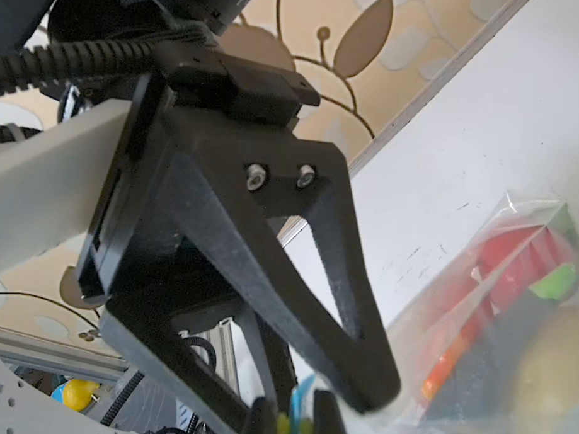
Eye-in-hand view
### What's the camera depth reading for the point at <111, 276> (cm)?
Roughly 13.7 cm

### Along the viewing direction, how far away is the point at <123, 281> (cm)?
Roughly 14.1 cm

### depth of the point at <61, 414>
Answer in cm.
Roughly 34.0 cm

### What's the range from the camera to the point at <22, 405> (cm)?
Roughly 30.9 cm

